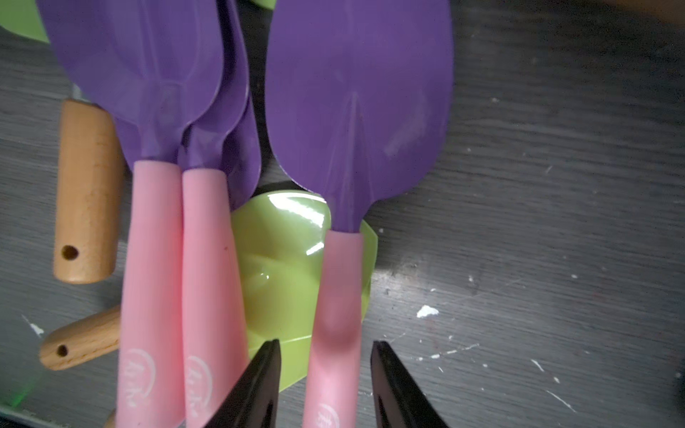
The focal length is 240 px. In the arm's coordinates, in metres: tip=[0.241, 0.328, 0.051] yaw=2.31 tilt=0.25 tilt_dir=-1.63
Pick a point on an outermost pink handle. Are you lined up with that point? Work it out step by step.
Outermost pink handle: pixel (336, 335)
Where the gripper would land: (332, 352)
Gap right in the image: about 0.002 m
Gap up in the image: about 0.009 m
Image right, in the arm's axes = (cos(yaw), sin(yaw)) = (cos(2.31), sin(2.31)) = (-0.674, 0.739)
Image up, in the arm's axes = (-sin(yaw), cos(yaw)) = (-0.739, -0.674)
Move = gap right * image right + gap up * image up = 0.002 * (-0.674, 0.739) + 0.009 * (-0.739, -0.674) = (-0.008, -0.005) m
Goal = tip + move = (0.241, 0.328) + (-0.008, -0.005) = (0.233, 0.323) m
Distance to move = sqrt((-0.008)^2 + (-0.005)^2) = 0.009 m
Lined up (within 0.02 m)? 0.009 < 0.02, so yes
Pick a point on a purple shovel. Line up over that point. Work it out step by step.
Purple shovel: pixel (358, 95)
Where the gripper would land: (332, 352)
Gap right in the image: about 0.005 m
Gap up in the image: about 0.092 m
Image right, in the arm's axes = (cos(yaw), sin(yaw)) = (cos(2.31), sin(2.31)) = (-0.674, 0.739)
Image up, in the arm's axes = (-sin(yaw), cos(yaw)) = (-0.739, -0.674)
Move = gap right * image right + gap up * image up = 0.005 * (-0.674, 0.739) + 0.092 * (-0.739, -0.674) = (-0.071, -0.058) m
Goal = tip + move = (0.241, 0.328) + (-0.071, -0.058) = (0.170, 0.270) m
Distance to move = sqrt((-0.071)^2 + (-0.058)^2) = 0.092 m
Lined up before the move (within 0.02 m)? 0.092 >= 0.02, so no
